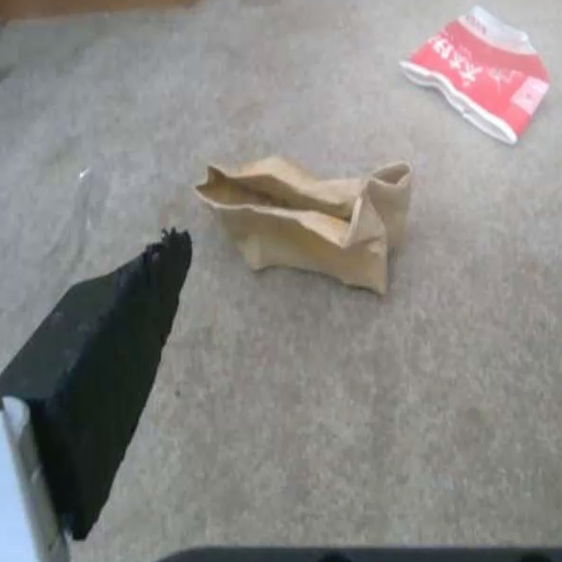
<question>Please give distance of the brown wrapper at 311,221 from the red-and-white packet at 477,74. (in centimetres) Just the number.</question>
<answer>28.0</answer>
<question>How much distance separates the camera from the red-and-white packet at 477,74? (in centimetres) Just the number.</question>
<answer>52.3</answer>
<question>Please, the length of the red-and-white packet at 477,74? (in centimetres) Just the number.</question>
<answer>14.9</answer>
